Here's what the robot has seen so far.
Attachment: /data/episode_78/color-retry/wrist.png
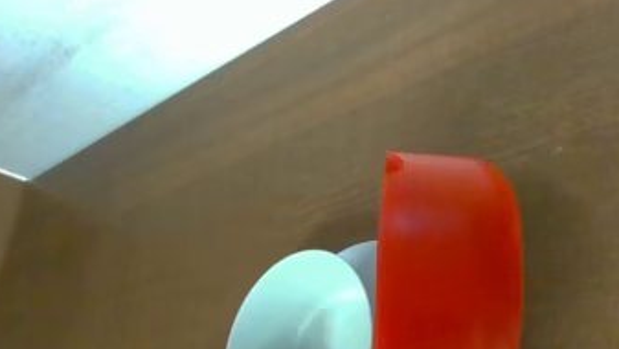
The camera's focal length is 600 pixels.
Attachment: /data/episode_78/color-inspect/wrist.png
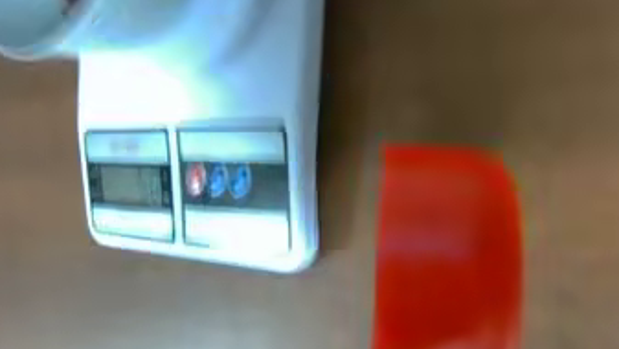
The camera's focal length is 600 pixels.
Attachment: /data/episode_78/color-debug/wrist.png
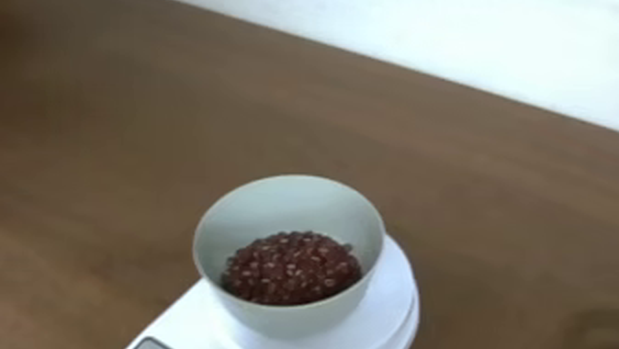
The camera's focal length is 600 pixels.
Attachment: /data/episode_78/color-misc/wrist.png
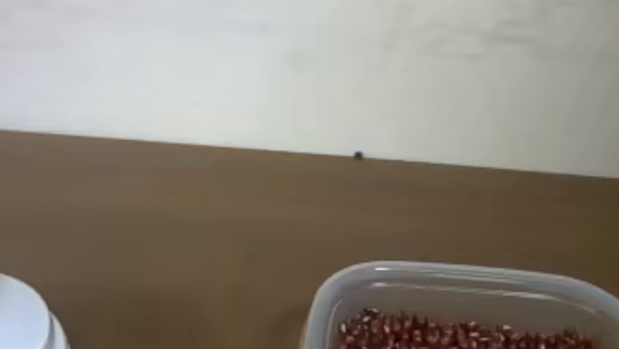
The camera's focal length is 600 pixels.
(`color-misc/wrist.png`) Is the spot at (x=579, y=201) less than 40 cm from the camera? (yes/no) No.
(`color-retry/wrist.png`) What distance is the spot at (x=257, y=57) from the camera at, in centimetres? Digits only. 69.4
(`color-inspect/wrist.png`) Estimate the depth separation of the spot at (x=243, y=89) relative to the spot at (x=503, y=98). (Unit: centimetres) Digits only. 5.1
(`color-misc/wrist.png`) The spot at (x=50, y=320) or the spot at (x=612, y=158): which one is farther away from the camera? spot at (x=612, y=158)
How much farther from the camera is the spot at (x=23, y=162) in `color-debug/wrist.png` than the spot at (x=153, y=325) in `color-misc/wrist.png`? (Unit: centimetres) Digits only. 21.6
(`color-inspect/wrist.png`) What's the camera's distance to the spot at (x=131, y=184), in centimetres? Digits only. 32.0
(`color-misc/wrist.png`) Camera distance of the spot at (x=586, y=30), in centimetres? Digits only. 55.3
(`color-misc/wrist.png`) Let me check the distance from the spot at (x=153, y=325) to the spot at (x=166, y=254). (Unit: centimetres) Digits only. 8.3
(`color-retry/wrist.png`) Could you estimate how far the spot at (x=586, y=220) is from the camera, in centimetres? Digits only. 33.2
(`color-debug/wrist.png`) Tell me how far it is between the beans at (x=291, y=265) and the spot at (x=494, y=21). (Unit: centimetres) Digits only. 38.4
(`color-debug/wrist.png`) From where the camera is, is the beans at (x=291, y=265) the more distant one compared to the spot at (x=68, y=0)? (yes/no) No.
